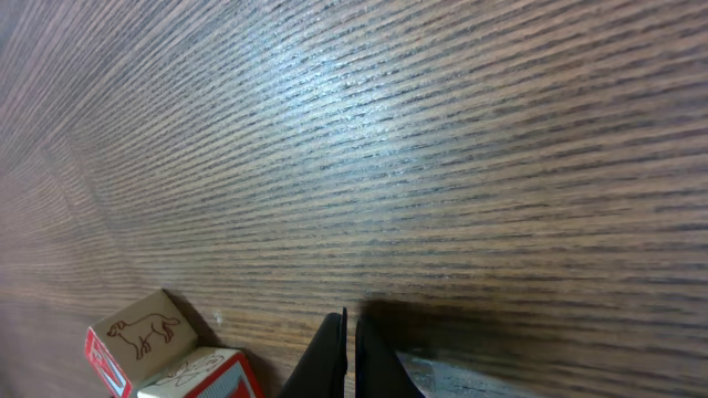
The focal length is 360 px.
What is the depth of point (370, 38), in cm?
7.2
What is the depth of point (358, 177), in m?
0.084
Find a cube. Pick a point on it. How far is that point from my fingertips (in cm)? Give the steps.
Where the fingertips would meet: at (349, 329), depth ≈ 9.5 cm
Cube: at (144, 337), depth ≈ 14.1 cm
Ahead = object depth − fingertip depth = 14.1 − 9.5 = 4.6 cm
Right of the fingertips ≈ -8.2 cm
Down from the fingertips ≈ 2.1 cm
Total distance = √(ahead² + right² + down²) = √(4.6² + (-8.2)² + 2.1²) = 9.6 cm
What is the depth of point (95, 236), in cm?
18.2
